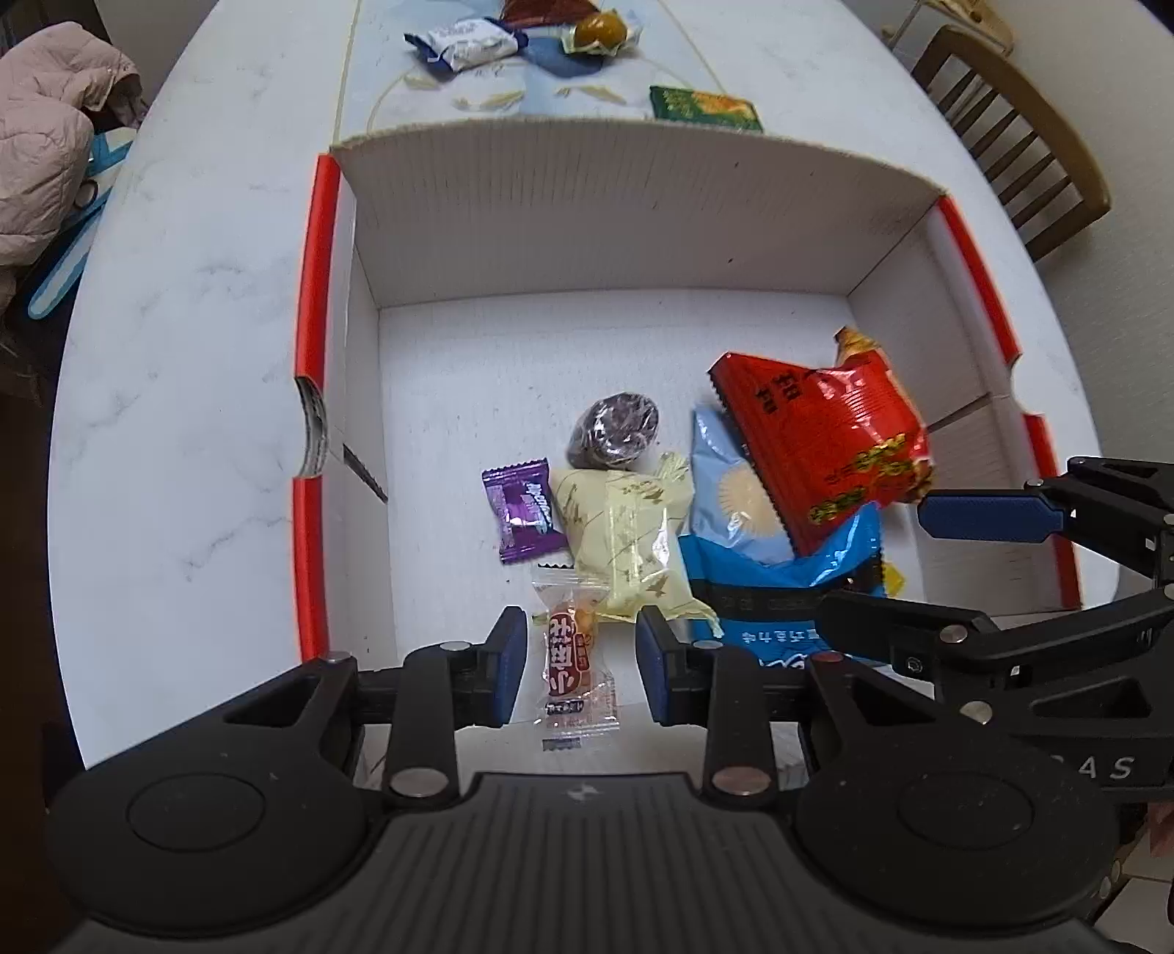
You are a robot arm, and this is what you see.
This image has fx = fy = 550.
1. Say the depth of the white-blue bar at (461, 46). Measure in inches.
~11.6 in
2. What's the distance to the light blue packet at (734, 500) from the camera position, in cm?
~23.9 cm
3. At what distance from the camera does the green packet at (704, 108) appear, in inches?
~12.4 in
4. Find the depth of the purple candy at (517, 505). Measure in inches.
~9.2 in
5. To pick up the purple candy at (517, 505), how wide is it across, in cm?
~2.4 cm
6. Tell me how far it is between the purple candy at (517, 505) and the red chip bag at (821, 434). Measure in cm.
~13.2 cm
